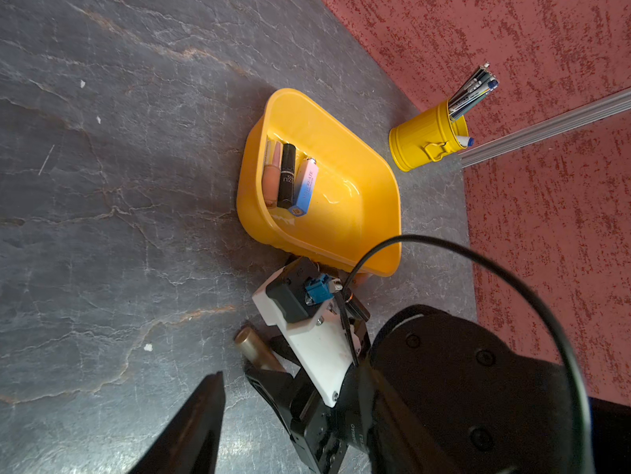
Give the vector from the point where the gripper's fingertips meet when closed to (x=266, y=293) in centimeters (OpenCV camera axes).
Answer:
(-2.5, -1.5, 7.9)

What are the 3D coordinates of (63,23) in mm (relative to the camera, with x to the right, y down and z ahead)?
(-209, -166, 200)

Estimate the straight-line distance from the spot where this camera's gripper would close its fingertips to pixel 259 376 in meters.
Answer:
0.161

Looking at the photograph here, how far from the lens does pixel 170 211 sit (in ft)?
0.777

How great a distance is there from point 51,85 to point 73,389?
214 millimetres

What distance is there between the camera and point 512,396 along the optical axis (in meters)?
0.110

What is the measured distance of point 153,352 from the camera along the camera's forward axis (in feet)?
0.687

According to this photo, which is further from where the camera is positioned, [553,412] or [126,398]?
[126,398]

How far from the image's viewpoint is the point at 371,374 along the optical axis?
9.1cm

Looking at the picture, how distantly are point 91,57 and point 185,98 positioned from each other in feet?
0.261

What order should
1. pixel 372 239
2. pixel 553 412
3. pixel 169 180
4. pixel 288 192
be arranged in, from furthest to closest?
pixel 372 239
pixel 288 192
pixel 169 180
pixel 553 412

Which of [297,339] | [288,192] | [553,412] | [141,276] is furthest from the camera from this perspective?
[288,192]

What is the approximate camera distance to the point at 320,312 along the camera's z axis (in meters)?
0.186

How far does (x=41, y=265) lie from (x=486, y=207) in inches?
39.08

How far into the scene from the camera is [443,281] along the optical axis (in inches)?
25.02

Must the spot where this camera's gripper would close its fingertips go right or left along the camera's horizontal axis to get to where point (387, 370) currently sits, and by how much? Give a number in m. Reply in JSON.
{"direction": "right", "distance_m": 0.042}

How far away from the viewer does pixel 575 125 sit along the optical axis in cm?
75.3

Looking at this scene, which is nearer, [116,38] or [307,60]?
[116,38]

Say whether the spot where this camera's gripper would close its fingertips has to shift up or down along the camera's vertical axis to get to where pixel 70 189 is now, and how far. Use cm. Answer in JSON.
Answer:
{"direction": "up", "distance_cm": 8.4}

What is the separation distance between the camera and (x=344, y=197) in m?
0.420

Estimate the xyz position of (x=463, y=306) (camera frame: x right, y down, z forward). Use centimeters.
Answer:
(36.0, 16.0, 69.2)

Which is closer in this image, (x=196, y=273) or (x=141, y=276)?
(x=141, y=276)

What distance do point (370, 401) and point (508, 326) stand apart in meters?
0.838

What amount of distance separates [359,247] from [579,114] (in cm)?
74.7

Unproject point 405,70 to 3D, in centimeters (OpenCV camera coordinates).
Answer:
(20.9, -37.0, 64.8)

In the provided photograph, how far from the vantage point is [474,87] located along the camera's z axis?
0.450 m

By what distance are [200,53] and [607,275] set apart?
899 mm
